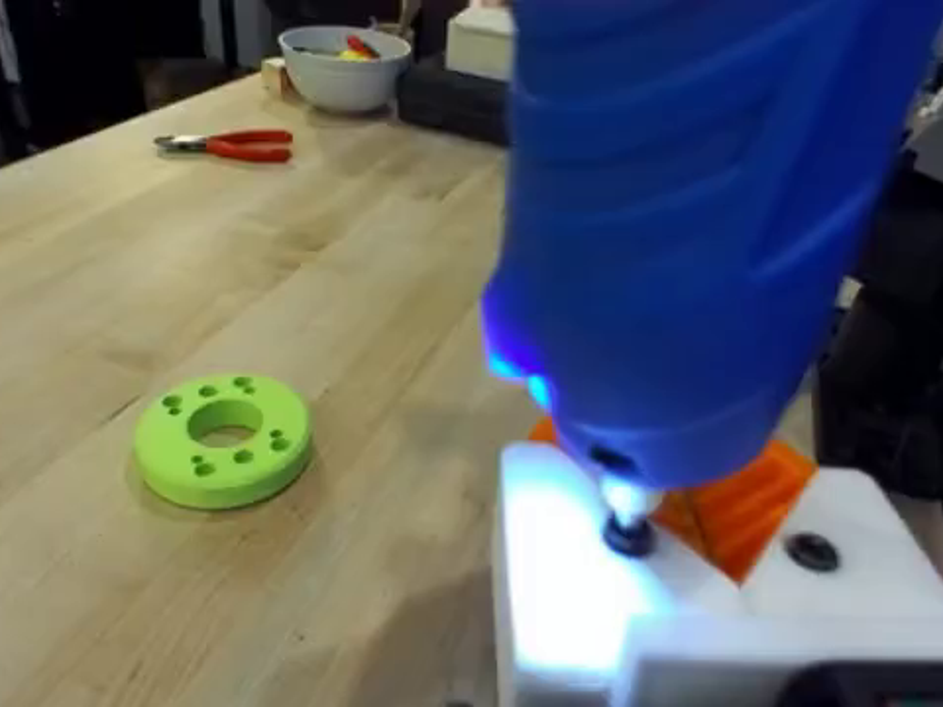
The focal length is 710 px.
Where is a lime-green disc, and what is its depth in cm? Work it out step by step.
Position in the image: (219, 474)
Edges: (134, 451), (308, 433)
Span in pixels = √((308 - 134)² + (451 - 433)²) = 175 px
True span ≈ 8.5 cm
Distance from the camera = focal length · true span / span in pixels = 710 · 8.5 / 175 = 34.5 cm
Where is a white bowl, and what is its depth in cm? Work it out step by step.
Position in the image: (344, 87)
Edges: (287, 68), (403, 68)
Span in pixels = 403 - 287 = 116 px
True span ≈ 12.9 cm
Distance from the camera = focal length · true span / span in pixels = 710 · 12.9 / 116 = 79.0 cm
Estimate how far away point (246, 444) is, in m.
0.36
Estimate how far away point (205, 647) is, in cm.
29.6
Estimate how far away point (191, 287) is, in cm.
51.3
